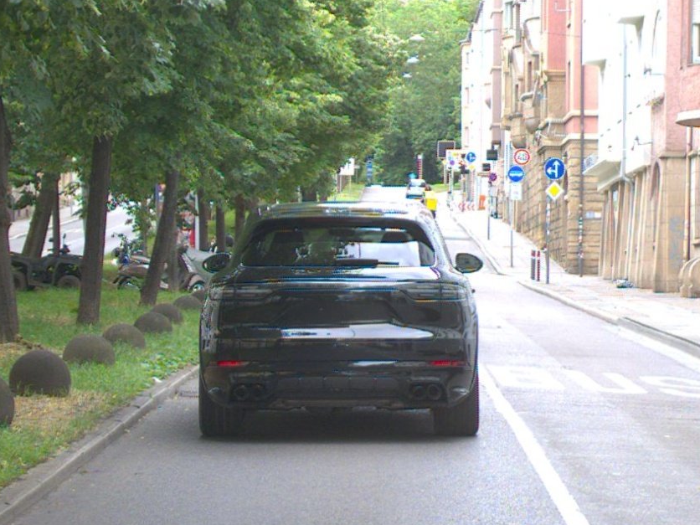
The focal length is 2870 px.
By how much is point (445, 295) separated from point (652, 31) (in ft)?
183

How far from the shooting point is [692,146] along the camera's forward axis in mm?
65987

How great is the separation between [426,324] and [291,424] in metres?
1.37

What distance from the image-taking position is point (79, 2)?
2021cm

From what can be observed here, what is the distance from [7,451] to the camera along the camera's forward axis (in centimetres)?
1733

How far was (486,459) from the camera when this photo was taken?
19141 mm

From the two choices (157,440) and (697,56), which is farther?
(697,56)

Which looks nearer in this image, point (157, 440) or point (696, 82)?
point (157, 440)

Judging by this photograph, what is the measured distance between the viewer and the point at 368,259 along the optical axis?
19334 mm

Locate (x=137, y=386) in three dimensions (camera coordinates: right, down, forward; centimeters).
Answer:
(-178, 104, 2417)

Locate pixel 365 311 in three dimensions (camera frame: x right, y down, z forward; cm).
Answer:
(10, 32, 1908)

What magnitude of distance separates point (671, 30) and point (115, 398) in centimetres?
4781

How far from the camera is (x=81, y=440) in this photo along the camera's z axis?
732 inches

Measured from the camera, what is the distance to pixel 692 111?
66159 millimetres

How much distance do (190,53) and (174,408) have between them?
744cm

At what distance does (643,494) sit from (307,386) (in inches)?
116

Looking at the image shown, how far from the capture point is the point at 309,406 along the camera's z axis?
1910 centimetres

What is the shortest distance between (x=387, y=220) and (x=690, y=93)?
4735 centimetres

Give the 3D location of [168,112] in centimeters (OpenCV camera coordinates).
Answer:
(-229, -188, 3633)

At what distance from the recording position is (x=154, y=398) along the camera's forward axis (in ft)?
76.5
